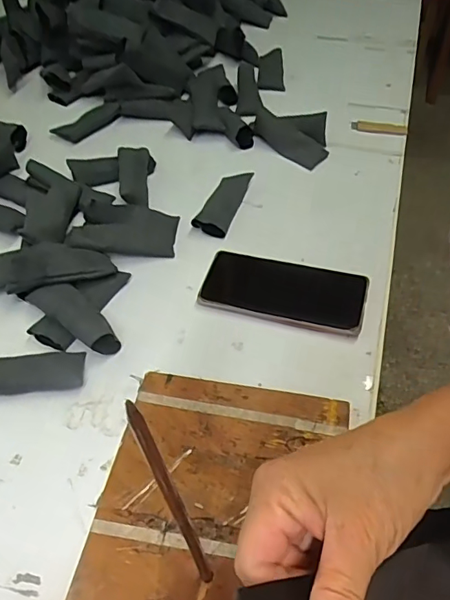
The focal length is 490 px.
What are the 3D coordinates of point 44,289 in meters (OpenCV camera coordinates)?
(-0.168, -0.008, 0.470)

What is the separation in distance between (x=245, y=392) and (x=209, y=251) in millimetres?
188

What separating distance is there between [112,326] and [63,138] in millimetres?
339

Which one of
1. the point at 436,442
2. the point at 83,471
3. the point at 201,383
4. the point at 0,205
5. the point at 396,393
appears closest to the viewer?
the point at 436,442

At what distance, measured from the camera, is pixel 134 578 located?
320 millimetres

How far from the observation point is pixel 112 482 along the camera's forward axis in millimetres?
365

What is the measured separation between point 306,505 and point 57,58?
85.8 centimetres

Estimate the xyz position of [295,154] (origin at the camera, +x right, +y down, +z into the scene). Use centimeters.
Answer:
(9.4, -18.9, 66.0)

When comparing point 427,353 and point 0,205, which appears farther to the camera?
point 427,353

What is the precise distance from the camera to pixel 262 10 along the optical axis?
951 mm

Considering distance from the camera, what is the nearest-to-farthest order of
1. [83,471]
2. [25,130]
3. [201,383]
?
[83,471] → [201,383] → [25,130]

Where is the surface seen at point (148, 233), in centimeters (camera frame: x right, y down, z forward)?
(-8.3, -7.1, 54.7)

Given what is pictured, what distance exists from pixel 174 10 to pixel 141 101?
6.38 inches

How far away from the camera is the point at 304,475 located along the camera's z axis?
0.20 metres

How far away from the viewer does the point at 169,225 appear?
56.7 centimetres

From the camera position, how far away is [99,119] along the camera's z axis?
70.7cm

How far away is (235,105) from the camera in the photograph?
0.74 m

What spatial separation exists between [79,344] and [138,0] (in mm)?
569

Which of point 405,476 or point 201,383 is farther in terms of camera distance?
point 201,383

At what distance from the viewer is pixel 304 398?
40.9 centimetres

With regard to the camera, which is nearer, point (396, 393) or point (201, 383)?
point (201, 383)

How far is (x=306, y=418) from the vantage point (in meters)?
0.40

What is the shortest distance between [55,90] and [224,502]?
670mm
